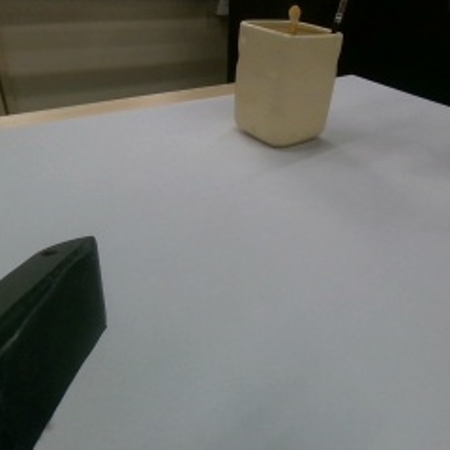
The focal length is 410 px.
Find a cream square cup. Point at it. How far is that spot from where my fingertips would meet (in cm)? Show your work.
Where the fingertips would meet: at (286, 252), depth ≈ 11.4 cm
Cream square cup: at (285, 81), depth ≈ 37.8 cm
Ahead = object depth - fingertip depth = 37.8 - 11.4 = 26.4 cm
Right of the fingertips ≈ 2.2 cm
Down from the fingertips ≈ -14.1 cm
Straight-line distance = √(ahead² + right² + down²) = √(26.4² + 2.2² + (-14.1)²) = 30.0 cm
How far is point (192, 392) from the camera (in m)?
0.182
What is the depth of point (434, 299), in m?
0.251
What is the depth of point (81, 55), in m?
1.432
